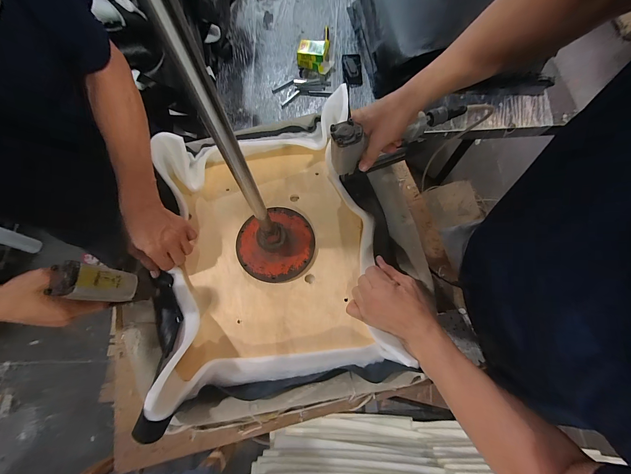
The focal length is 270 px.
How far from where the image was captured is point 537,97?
103.9 centimetres

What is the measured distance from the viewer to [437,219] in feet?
4.584

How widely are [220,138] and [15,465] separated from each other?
2069mm

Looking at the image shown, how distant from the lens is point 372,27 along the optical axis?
3.553 feet

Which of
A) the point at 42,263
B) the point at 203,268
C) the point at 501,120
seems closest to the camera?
the point at 203,268

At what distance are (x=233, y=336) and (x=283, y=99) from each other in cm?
96.3

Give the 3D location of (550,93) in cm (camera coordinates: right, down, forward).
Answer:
(90.6, -55.3, 103.5)

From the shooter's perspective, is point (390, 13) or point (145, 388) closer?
point (145, 388)

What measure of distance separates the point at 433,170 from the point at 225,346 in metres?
1.549

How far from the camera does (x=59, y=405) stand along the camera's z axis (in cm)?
138.1

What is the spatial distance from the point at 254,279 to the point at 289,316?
9.1 centimetres

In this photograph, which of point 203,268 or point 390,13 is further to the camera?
point 390,13

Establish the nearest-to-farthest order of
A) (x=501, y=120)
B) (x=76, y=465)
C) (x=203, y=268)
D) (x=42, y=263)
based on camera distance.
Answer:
1. (x=203, y=268)
2. (x=501, y=120)
3. (x=76, y=465)
4. (x=42, y=263)

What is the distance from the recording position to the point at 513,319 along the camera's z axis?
315 mm

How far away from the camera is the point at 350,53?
1.165m

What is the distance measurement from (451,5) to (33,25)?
4.299ft

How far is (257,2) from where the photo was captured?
4.274 feet

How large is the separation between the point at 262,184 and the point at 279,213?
0.074m

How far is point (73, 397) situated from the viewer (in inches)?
54.85

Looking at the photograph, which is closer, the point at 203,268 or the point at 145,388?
the point at 145,388

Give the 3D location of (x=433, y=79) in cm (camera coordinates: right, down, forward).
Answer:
(16.1, -21.5, 36.6)

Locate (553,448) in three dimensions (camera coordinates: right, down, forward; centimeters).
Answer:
(24.6, 21.9, 27.8)

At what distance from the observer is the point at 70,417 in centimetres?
134.9
